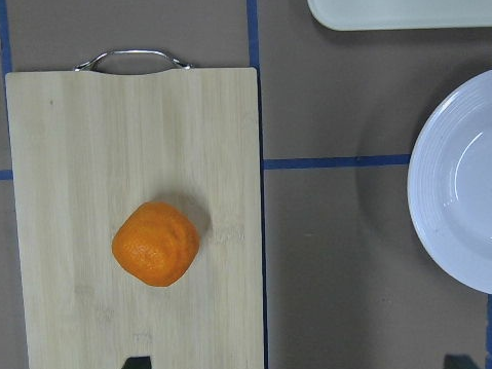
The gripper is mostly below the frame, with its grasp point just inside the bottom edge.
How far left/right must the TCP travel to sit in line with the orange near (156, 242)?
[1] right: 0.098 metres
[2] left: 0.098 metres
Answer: 2
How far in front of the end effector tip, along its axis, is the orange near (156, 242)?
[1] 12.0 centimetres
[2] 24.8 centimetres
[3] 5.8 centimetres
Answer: 2
